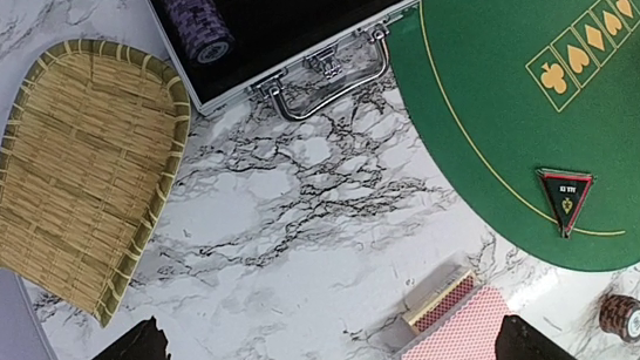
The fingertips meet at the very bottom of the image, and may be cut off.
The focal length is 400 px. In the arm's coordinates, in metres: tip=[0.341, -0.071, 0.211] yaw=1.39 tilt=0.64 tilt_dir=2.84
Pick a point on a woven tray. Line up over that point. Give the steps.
Woven tray: pixel (93, 144)
Going straight down, the gripper lands at: (306, 265)
Gap right in the image ≈ -0.180 m
Gap up in the image ≈ 0.092 m
Image right, in the arm's axes = (cos(yaw), sin(yaw)) = (cos(1.39), sin(1.39)) = (0.180, 0.984)
Image up, in the arm's axes = (-sin(yaw), cos(yaw)) = (-0.984, 0.180)
Move = gap right × image right + gap up × image up = -0.180 × (0.180, 0.984) + 0.092 × (-0.984, 0.180) = (-0.123, -0.161) m
Target = tip + move = (0.341, -0.071) + (-0.123, -0.161) = (0.218, -0.232) m
Distance to move = √((-0.123)² + (-0.161)²) = 0.203 m
Lined up to begin with (within 0.02 m)? 0.203 ≥ 0.02, so no
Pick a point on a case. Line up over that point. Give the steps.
Case: pixel (307, 22)
Going straight down, the gripper lands at: (306, 265)
Gap right in the image ≈ 0.000 m
Gap up in the image ≈ 0.194 m
Image right, in the arm's axes = (cos(yaw), sin(yaw)) = (cos(1.39), sin(1.39)) = (0.180, 0.984)
Image up, in the arm's axes = (-sin(yaw), cos(yaw)) = (-0.984, 0.180)
Move = gap right × image right + gap up × image up = 0.000 × (0.180, 0.984) + 0.194 × (-0.984, 0.180) = (-0.191, 0.035) m
Target = tip + move = (0.341, -0.071) + (-0.191, 0.035) = (0.150, -0.036) m
Distance to move = √((-0.191)² + 0.035²) = 0.194 m
Lined up to begin with (within 0.02 m)? 0.194 ≥ 0.02, so no
